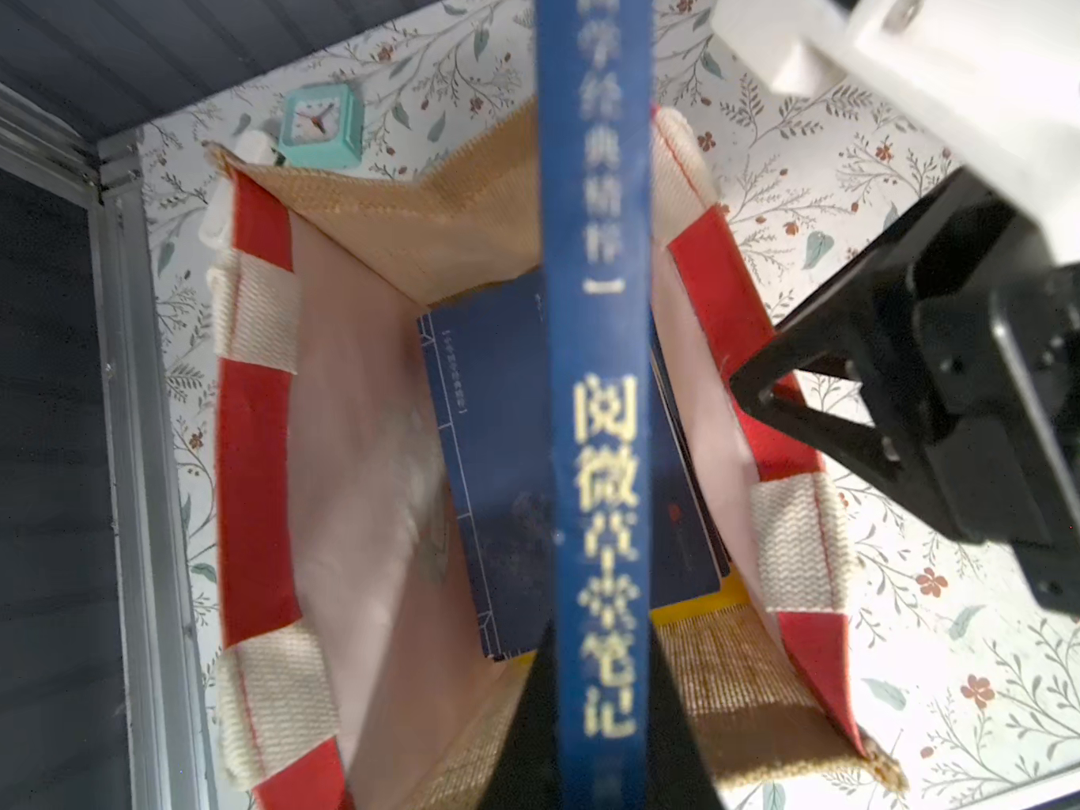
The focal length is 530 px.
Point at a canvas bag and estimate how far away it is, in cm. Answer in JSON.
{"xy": [355, 674], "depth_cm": 19.7}
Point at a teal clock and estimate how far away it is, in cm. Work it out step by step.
Position in the image: (323, 111)
Edges: (281, 124), (361, 127)
Size in pixels = √((361 − 281)² + (127 − 124)²) = 80 px
Real size ≈ 6.9 cm
Distance = focal length × real size ÷ size in pixels = 530 × 6.9 ÷ 80 = 45.7 cm
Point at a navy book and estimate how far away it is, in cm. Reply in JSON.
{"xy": [481, 334], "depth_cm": 31.2}
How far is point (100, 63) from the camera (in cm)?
47.5
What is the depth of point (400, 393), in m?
0.282
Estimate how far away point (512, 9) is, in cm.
50.4
